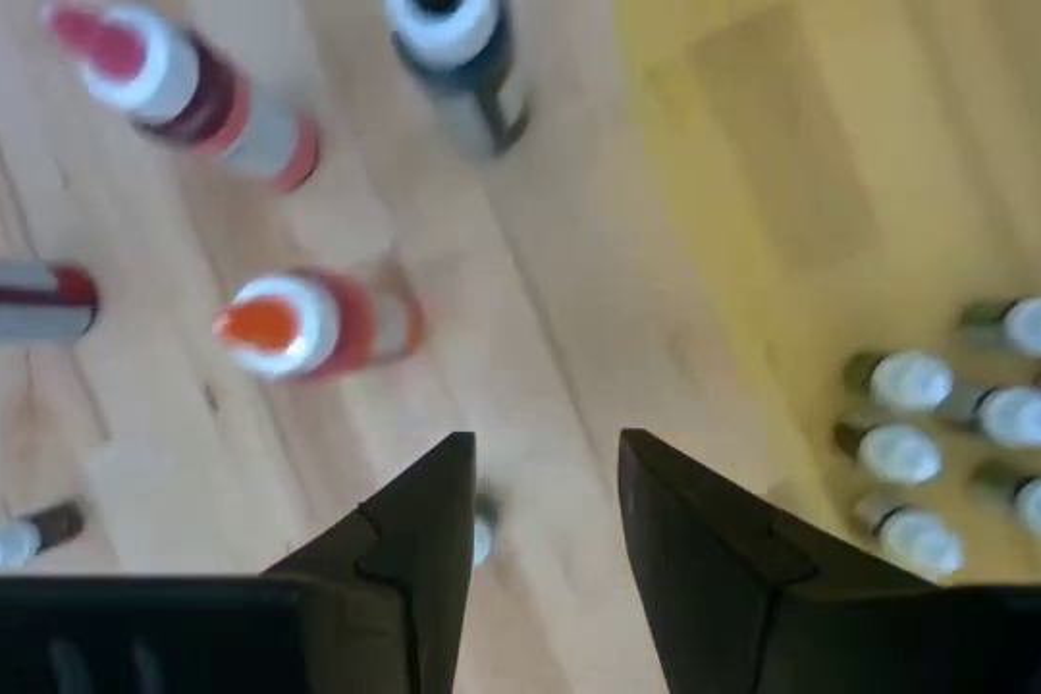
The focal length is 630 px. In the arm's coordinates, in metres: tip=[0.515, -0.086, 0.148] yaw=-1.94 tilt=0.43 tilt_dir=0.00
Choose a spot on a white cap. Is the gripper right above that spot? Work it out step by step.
White cap: at (1026, 417)
Going straight down, the gripper lands at: (579, 417)
Offset right in the image ~ 0.140 m
Offset up in the image ~ 0.003 m
Image right, in the arm's axes = (cos(yaw), sin(yaw)) = (cos(-1.94), sin(-1.94)) = (-0.361, -0.933)
Image up, in the arm's axes = (-sin(yaw), cos(yaw)) = (0.933, -0.361)
Move = offset right * image right + offset up * image up = 0.140 * (-0.361, -0.933) + 0.003 * (0.933, -0.361) = (-0.048, -0.132) m
Target = tip + move = (0.515, -0.086) + (-0.048, -0.132) = (0.467, -0.218) m
Length of the move = sqrt((-0.048)**2 + (-0.132)**2) = 0.140 m
Lined up (within 0.02 m)? 0.140 >= 0.02, so no
